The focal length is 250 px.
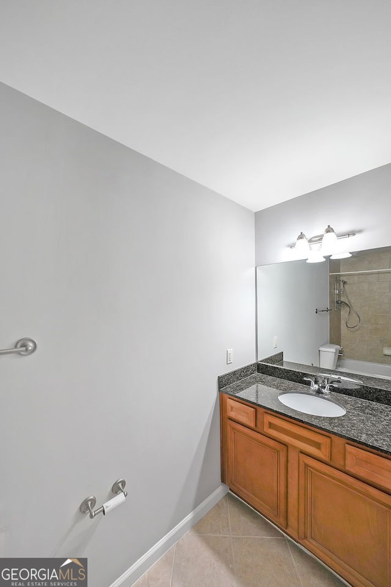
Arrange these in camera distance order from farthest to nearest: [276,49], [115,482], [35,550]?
1. [115,482]
2. [35,550]
3. [276,49]

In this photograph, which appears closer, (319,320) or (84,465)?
(84,465)

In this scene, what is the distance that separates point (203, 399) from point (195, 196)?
4.83 feet

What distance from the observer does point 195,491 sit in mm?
1732

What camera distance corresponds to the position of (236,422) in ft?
6.04

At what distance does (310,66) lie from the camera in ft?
3.06

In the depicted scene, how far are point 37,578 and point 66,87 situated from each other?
2.08m

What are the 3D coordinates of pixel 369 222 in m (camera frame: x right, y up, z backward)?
(1.18, 0.48, -1.67)

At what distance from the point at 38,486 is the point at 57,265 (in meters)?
0.95

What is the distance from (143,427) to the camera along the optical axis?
1.42 metres

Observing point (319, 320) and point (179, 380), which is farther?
point (319, 320)

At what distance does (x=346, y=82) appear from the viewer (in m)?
1.01

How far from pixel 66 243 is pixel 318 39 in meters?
1.24

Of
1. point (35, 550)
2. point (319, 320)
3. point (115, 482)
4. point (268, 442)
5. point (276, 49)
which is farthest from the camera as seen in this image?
point (319, 320)

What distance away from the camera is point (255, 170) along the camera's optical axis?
5.41 feet

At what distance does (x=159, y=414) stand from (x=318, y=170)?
1.89m

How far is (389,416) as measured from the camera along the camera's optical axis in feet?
4.76

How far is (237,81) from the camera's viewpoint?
997mm

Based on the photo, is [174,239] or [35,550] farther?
[174,239]

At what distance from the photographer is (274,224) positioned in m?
2.18

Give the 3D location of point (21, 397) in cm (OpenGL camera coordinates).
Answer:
(-71, -43, -101)

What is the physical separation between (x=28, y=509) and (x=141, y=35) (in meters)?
1.84

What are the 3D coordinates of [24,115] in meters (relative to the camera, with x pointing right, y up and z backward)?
(-0.72, 0.75, -1.03)
